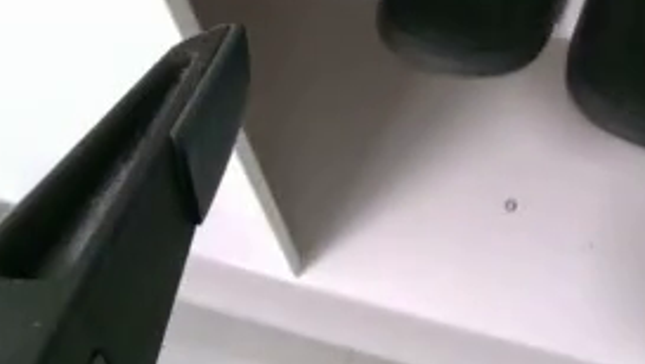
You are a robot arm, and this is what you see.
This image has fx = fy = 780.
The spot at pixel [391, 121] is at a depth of 54.9 centimetres.
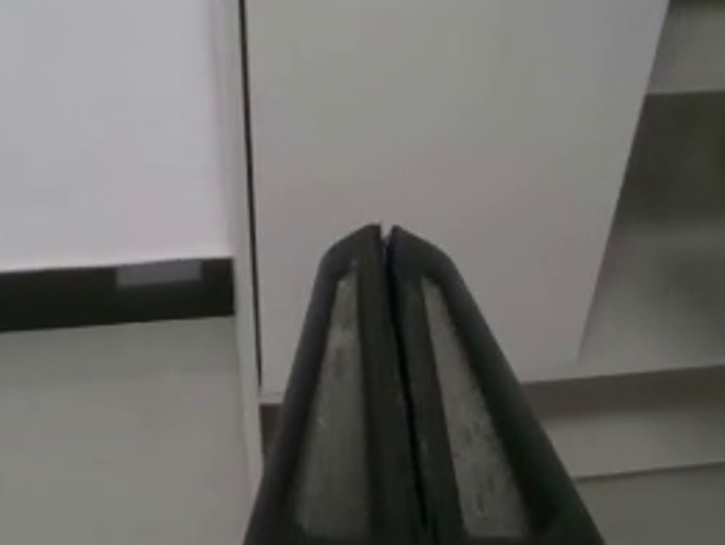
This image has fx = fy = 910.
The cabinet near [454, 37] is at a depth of 49.4 centimetres.
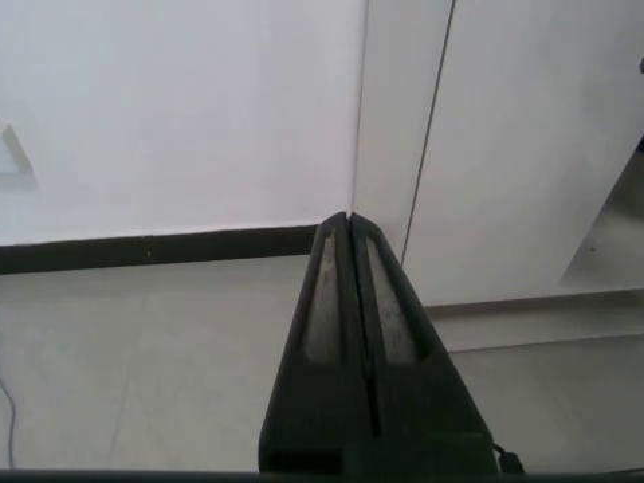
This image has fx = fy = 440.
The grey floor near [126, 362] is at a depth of 65.7 centimetres.
